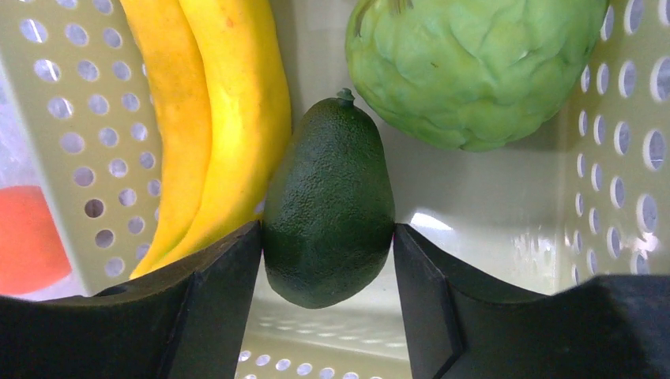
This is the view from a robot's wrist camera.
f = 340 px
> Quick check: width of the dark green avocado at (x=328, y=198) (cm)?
Somewhere near 5.1 cm.
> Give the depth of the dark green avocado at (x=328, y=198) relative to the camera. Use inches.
The depth is 4.9 in.
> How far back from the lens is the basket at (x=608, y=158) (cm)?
Looks like 9.8 cm.
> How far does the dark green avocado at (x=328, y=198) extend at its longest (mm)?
85 mm end to end.
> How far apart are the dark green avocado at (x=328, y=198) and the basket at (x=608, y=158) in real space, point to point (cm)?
The distance is about 8.7 cm.
